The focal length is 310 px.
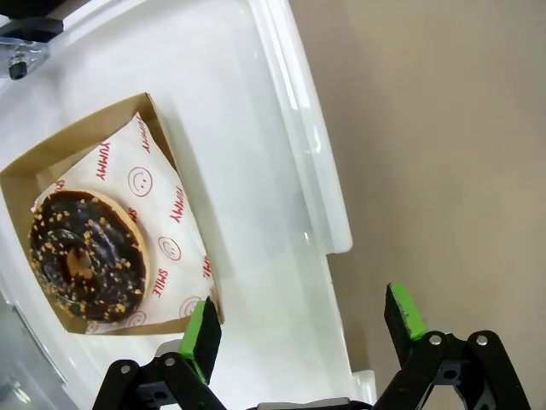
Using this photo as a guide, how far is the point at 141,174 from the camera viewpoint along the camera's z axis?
17.1cm

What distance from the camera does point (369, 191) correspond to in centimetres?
17.5

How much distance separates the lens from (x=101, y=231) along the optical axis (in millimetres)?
162

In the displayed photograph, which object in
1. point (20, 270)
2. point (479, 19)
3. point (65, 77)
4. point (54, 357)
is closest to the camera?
point (479, 19)

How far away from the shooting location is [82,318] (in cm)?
18.3

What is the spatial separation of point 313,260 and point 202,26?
0.146 meters

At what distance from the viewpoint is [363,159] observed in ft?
0.558

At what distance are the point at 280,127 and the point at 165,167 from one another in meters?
0.068

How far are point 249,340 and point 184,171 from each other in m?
0.123

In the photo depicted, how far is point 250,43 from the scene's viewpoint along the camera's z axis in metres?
0.148

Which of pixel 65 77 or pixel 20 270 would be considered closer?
pixel 65 77

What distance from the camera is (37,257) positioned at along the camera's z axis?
165 mm

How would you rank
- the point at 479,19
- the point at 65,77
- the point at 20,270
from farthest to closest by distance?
1. the point at 20,270
2. the point at 65,77
3. the point at 479,19

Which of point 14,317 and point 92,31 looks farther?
point 14,317

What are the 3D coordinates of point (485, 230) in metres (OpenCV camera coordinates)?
(0.146, 0.014, 0.175)

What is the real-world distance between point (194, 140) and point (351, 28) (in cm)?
11.0

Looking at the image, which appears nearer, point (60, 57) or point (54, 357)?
point (60, 57)

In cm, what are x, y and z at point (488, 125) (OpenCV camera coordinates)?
(13.6, -5.2, 15.6)

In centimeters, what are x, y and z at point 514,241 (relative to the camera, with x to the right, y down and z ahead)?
(17.6, 2.3, 17.5)

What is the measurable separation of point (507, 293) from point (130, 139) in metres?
0.290

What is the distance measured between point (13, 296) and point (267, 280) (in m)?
0.257

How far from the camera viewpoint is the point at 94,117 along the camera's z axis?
14.9cm

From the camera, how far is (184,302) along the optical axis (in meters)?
0.190
